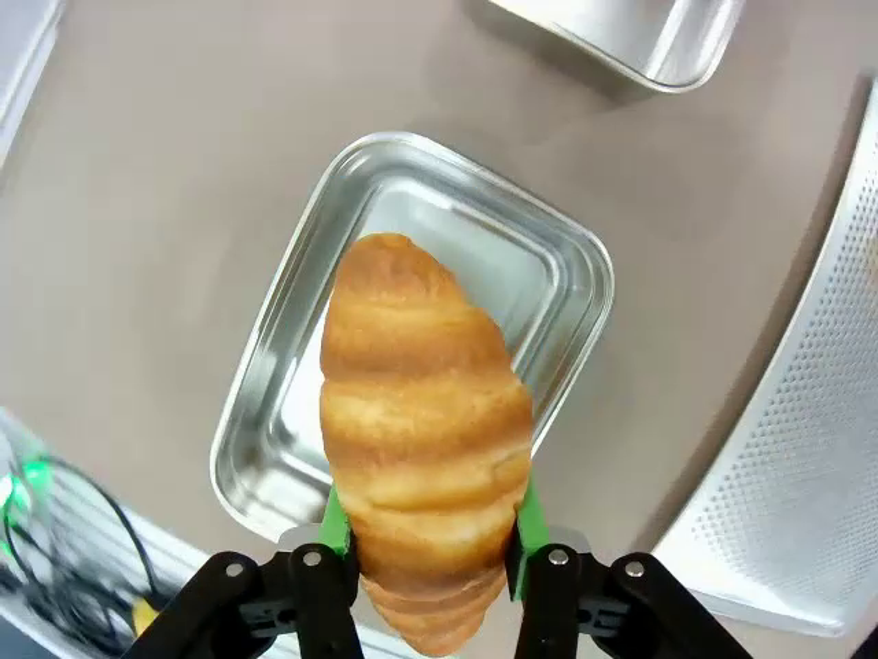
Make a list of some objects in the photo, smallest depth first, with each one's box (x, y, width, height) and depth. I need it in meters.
silver metal tray: [490, 0, 255, 93], 0.210 m
silver metal tray: [210, 133, 403, 408], 0.240 m
perforated metal tray: [656, 86, 222, 550], 0.283 m

